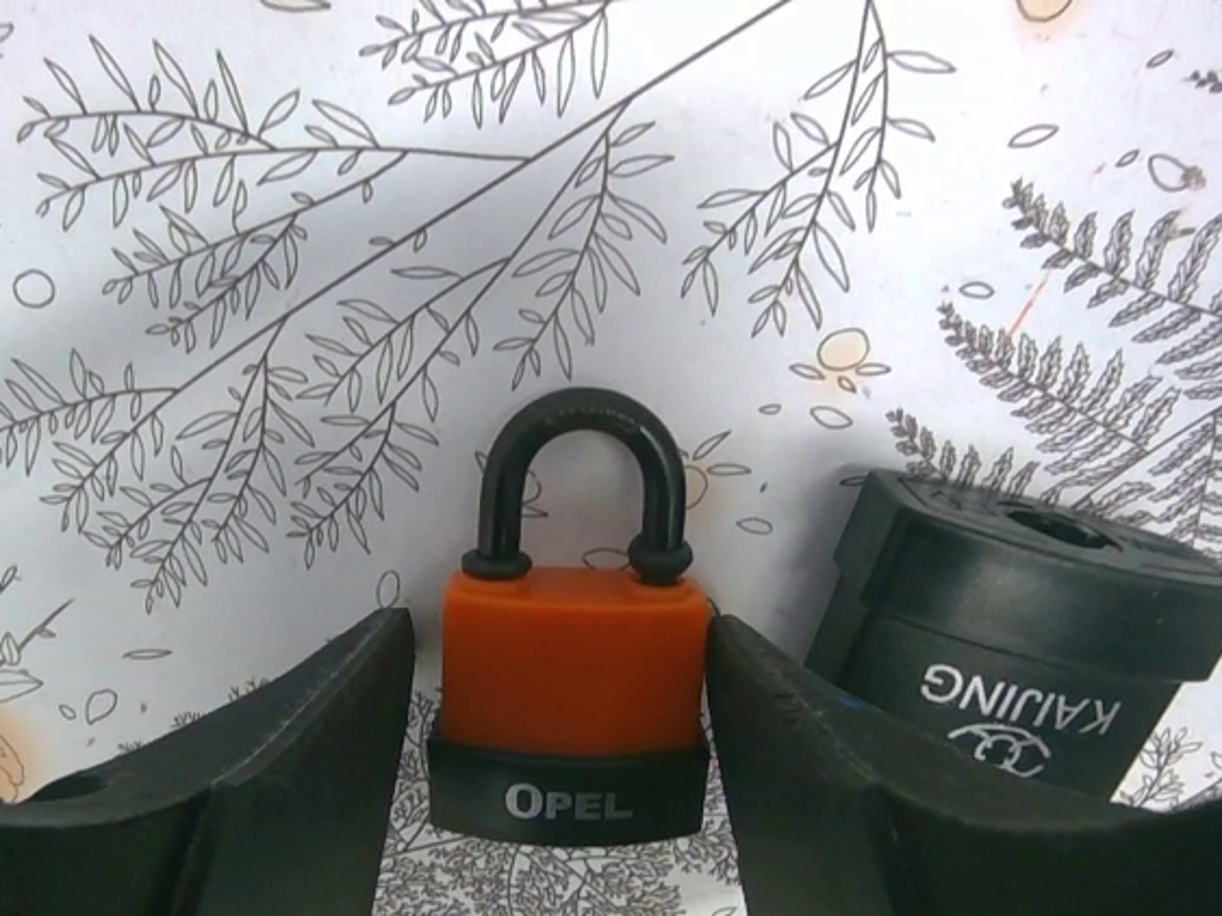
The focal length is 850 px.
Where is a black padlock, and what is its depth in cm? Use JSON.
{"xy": [1032, 630], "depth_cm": 12.1}
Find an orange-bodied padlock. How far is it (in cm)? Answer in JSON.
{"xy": [565, 743], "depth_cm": 13.4}
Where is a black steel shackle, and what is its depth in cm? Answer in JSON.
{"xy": [660, 554], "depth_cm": 13.6}
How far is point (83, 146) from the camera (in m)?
0.12
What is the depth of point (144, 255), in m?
0.13
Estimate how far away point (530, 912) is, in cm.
17.3
